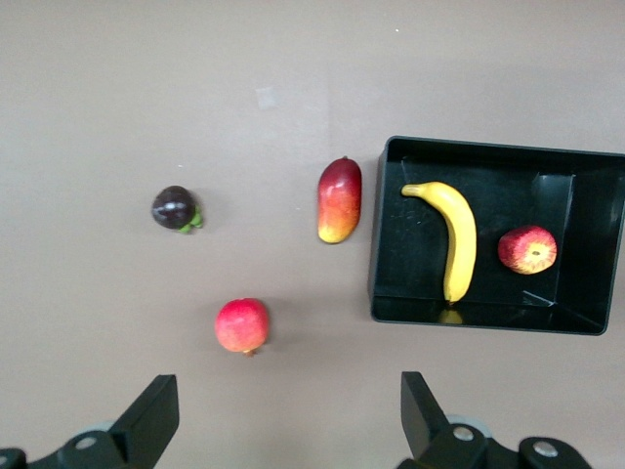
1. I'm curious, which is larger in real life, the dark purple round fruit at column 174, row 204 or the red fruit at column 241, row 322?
The red fruit.
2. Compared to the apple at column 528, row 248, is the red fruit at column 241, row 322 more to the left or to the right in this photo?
Left.
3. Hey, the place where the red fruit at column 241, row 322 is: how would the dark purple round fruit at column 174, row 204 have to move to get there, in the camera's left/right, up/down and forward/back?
Right 9.2 centimetres / down 16.5 centimetres / forward 0.8 centimetres.
